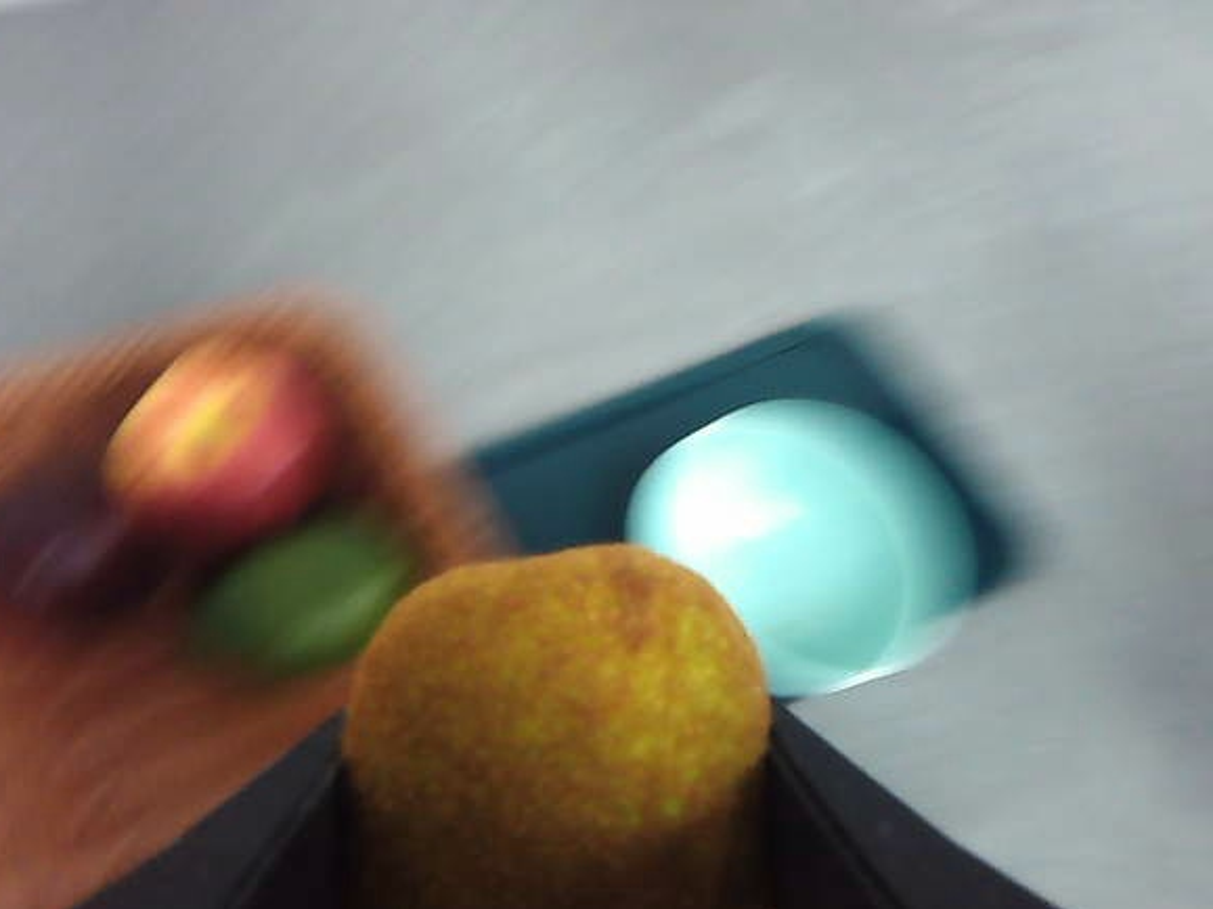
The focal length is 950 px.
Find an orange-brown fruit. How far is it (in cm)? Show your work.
Pixel: (558, 723)
Edge pixels: (351, 773), (761, 777)
Size in pixels = sqrt((761 - 351)^2 + (777 - 773)^2) = 410 px
Real size ≈ 4.4 cm
Depth = focal length * real size / size in pixels = 950 * 4.4 / 410 = 10.2 cm
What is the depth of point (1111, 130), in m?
0.639
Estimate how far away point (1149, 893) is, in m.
0.407
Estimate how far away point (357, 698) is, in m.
0.107
